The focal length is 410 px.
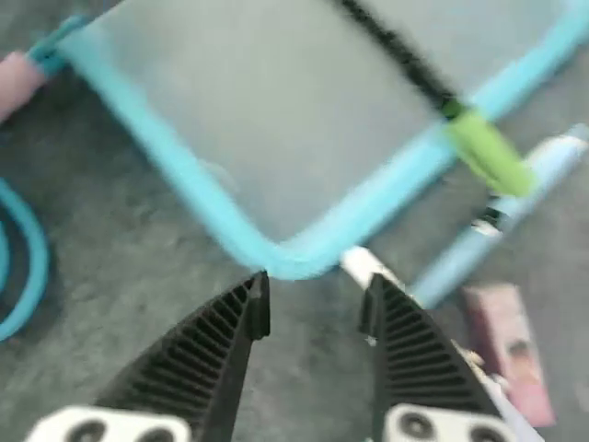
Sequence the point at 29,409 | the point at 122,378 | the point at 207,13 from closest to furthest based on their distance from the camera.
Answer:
the point at 122,378 < the point at 29,409 < the point at 207,13

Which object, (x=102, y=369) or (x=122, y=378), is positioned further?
(x=102, y=369)

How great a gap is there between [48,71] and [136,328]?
0.11m

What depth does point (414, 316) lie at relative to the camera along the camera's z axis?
0.11 m

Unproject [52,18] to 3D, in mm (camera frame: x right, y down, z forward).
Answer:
(-101, -82, 167)

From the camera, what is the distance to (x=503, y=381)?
0.559 feet

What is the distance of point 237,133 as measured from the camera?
6.87 inches

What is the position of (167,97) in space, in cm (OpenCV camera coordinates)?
(-5.6, -5.1, 17.2)

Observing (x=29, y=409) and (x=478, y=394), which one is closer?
(x=478, y=394)

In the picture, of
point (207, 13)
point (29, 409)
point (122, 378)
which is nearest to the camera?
point (122, 378)

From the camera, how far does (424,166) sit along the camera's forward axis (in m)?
0.18

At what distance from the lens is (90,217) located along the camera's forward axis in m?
0.16

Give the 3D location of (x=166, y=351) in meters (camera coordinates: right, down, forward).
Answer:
(-0.030, 0.029, 0.092)

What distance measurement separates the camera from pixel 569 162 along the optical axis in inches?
7.67

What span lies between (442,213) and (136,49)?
0.15 m

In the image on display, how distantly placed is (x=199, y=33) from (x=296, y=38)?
0.04 meters

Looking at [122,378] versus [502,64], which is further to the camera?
[502,64]

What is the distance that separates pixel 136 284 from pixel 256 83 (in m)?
0.10

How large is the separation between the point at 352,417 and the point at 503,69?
0.17 meters

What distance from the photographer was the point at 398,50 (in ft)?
0.61

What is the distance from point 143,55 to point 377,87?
3.95 inches

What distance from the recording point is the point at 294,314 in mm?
173

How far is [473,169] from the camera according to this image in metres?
0.19
